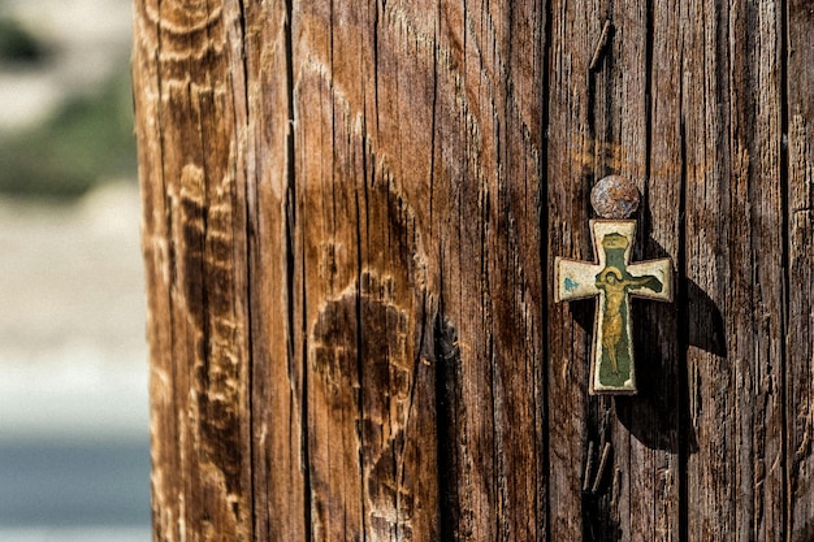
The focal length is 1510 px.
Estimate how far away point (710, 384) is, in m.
0.355
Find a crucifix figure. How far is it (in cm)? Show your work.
Location: (613, 299)
Edges: (613, 220), (613, 393)
Size in pixels = 393 - 220 = 173 px
Real size: about 4.0 cm
Distance = focal length * real size / size in pixels = 1510 * 4.0 / 173 = 34.9 cm
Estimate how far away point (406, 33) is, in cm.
35.8
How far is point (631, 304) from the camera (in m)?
0.353
